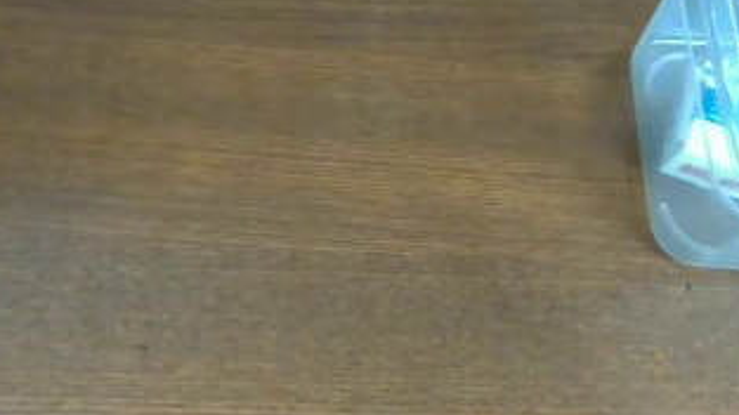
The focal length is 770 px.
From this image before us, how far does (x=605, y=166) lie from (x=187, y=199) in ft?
0.595

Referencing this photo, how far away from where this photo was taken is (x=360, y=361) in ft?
0.987

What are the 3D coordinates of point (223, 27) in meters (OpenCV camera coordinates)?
(-0.067, -0.083, 0.353)

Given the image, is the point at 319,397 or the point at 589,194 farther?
the point at 589,194

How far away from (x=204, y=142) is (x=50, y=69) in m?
0.078

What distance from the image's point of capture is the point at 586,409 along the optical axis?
299 mm

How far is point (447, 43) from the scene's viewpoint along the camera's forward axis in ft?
1.167

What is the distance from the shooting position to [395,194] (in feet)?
1.072

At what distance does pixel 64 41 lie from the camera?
0.346m

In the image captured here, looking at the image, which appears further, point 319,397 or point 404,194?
point 404,194

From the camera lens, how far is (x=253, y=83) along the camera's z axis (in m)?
0.343

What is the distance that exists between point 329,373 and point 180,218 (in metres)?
0.088

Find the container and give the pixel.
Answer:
[700, 166]

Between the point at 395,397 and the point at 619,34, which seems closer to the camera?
the point at 395,397

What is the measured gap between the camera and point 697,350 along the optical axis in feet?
1.014

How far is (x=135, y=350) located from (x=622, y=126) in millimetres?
229

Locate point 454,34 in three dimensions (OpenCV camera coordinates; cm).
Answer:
(4.0, -8.2, 35.8)

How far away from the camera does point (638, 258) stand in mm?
322
